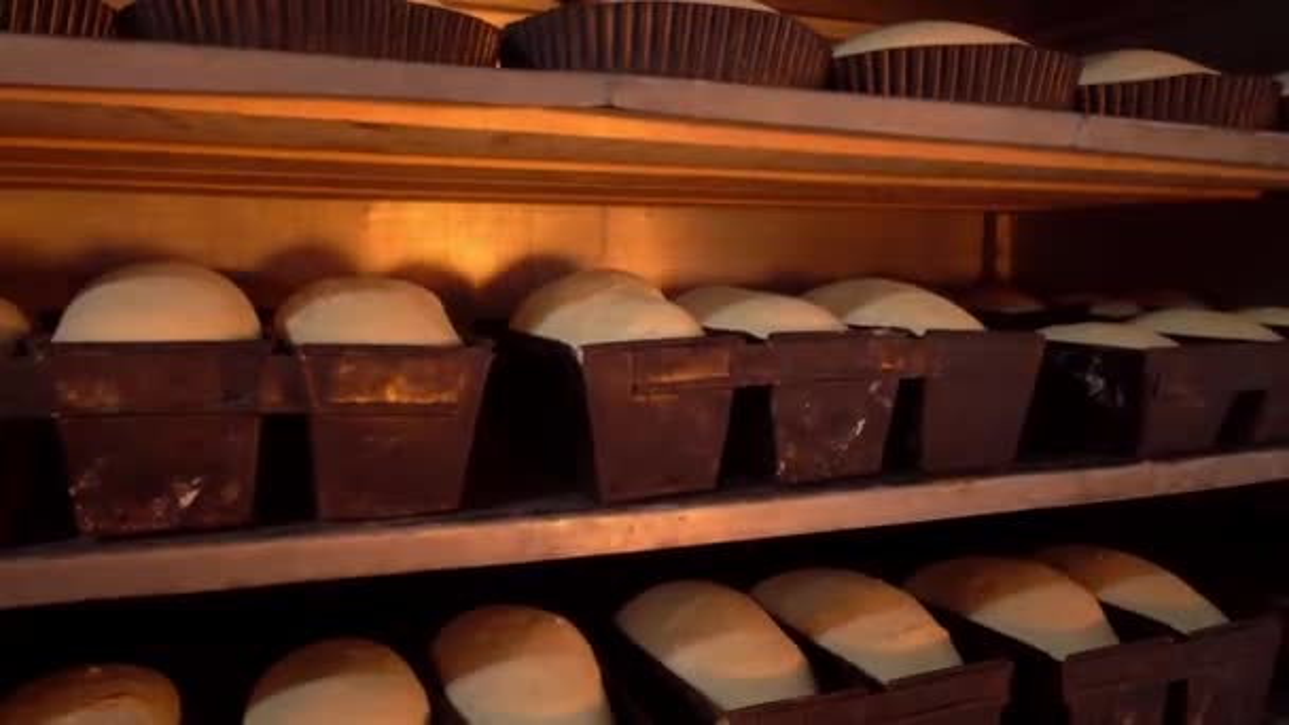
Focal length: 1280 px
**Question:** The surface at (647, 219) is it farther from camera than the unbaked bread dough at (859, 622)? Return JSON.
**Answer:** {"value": true}

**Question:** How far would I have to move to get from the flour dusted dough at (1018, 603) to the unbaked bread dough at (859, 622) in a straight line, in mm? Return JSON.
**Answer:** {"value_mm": 121}

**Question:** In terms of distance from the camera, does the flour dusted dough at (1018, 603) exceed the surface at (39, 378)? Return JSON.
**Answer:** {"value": true}

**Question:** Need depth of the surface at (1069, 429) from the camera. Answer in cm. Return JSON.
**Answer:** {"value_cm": 86.9}

